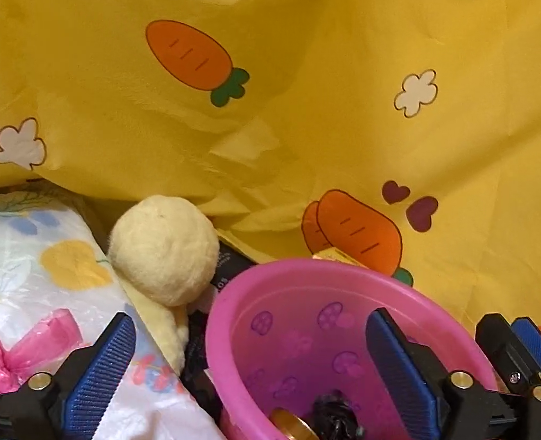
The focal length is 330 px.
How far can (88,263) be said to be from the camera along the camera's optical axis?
290 millimetres

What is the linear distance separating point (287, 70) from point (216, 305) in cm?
38.0

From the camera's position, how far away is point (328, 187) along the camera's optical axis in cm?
44.2

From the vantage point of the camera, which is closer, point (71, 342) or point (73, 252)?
point (71, 342)

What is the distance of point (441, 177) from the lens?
0.35 meters

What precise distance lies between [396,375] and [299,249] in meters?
0.42

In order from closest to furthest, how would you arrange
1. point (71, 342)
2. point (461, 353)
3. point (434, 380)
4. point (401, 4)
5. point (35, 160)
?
point (434, 380)
point (71, 342)
point (461, 353)
point (35, 160)
point (401, 4)

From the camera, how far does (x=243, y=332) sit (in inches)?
10.35

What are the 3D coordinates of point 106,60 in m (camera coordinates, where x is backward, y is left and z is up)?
(-0.325, 0.198, 0.200)

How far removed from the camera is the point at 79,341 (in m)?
0.18

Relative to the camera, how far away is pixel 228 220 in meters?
0.57

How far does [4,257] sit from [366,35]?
1.708 ft

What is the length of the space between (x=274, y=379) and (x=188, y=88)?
40.0 centimetres

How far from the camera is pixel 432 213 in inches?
15.01

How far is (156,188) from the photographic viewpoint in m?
0.45

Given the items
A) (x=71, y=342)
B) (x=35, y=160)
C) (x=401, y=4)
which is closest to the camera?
(x=71, y=342)

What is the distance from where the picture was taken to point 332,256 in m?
0.44

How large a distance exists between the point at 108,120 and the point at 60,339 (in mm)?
285

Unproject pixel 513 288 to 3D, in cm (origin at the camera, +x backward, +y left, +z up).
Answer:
(-30.8, -30.2, -8.0)

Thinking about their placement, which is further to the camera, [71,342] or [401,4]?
[401,4]

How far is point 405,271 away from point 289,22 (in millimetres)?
394

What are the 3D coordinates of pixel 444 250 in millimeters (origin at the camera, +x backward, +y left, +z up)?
(-375, -227, -37)
